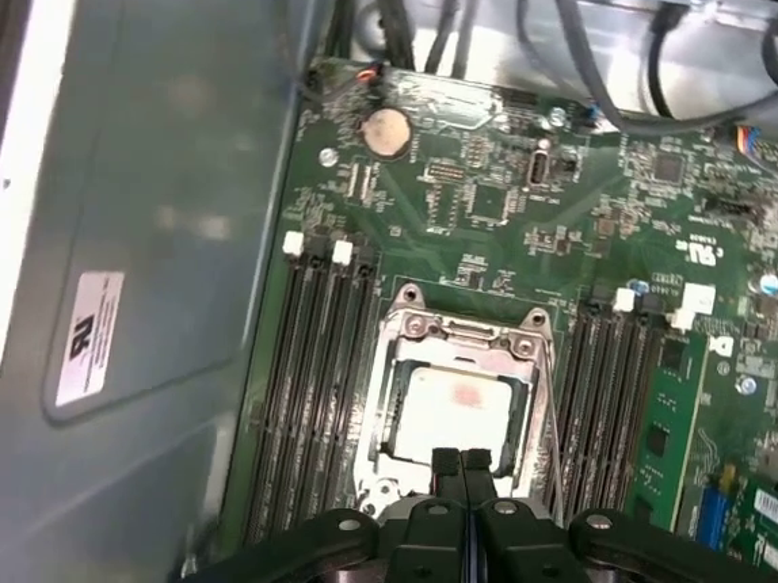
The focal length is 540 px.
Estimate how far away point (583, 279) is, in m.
0.23
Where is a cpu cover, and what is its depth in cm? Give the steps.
Pixel: (461, 338)
Edge pixels: (368, 394), (544, 425)
Size in the image = √((544 - 368)² + (425 - 394)²) = 179 px
True size ≈ 7.6 cm
Depth = focal length × true size / size in the image = 540 × 7.6 / 179 = 22.9 cm
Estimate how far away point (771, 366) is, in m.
0.23
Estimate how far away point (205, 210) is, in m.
0.17
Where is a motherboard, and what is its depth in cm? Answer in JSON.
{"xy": [569, 204], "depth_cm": 23.2}
